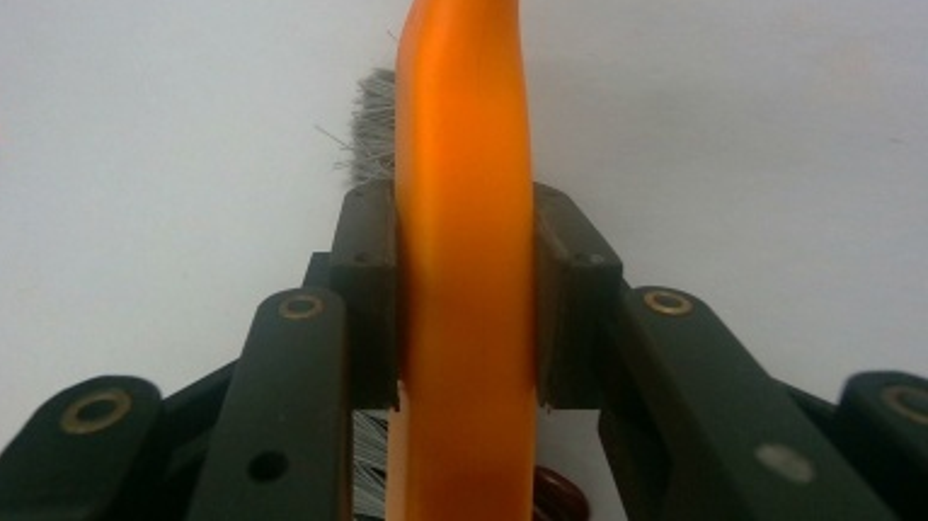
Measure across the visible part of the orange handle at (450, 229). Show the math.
Physical size ≈ 2.1 cm
Opposite edges: (401, 228), (532, 231)
Size in pixels = √((532 − 401)² + (231 − 228)²) = 131 px
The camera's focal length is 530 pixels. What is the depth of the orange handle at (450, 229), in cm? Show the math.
Depth = focal length × physical size ÷ size in pixels = 530 × 2.1 ÷ 131 = 8.5 cm
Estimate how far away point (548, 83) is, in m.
0.145
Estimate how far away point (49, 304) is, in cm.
19.4
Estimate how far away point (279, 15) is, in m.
0.184
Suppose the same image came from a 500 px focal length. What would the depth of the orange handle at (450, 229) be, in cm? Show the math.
Depth = focal length × physical size ÷ size in pixels = 500 × 2.1 ÷ 131 = 8.0 cm
